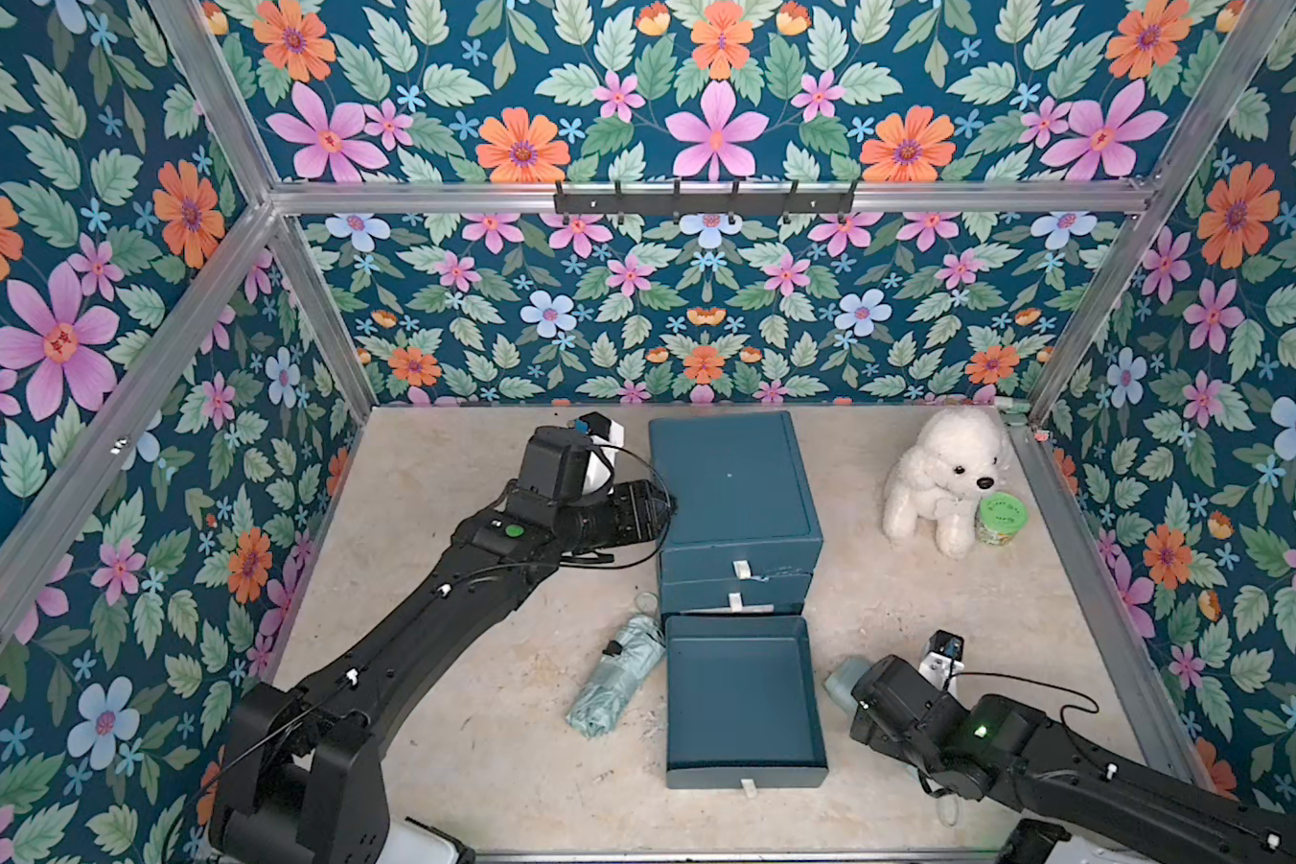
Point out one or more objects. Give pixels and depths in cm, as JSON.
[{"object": "white plush dog toy", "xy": [960, 457], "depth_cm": 92.3}, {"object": "black hook rail", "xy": [735, 204], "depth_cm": 93.6}]
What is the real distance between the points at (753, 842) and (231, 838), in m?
0.55
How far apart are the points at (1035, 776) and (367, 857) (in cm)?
49.5
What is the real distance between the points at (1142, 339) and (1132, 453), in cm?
16.2
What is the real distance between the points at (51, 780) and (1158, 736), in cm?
121.4
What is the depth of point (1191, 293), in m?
0.91
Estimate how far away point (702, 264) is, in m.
1.05
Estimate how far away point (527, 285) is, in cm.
107.5
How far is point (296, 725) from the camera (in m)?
0.46
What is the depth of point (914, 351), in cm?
118.6
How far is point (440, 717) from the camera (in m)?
0.89
